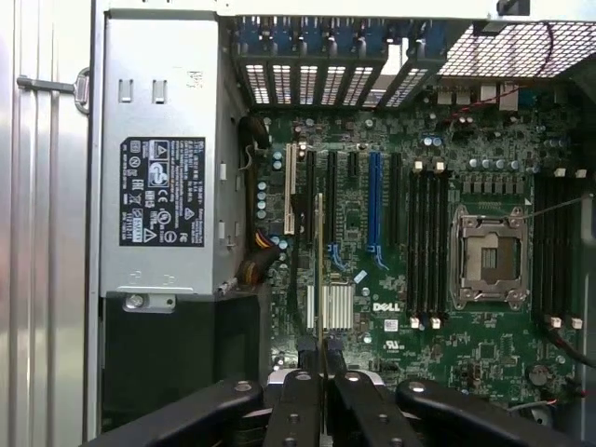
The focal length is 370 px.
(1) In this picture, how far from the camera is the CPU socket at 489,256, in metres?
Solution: about 0.360 metres
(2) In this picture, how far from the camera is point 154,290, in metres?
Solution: about 0.214 metres
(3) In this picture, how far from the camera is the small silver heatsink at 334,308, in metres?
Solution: about 0.353 metres
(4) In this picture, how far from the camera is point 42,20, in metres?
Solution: about 0.376 metres
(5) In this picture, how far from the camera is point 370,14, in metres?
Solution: about 0.210 metres
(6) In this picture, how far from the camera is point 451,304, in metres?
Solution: about 0.361 metres
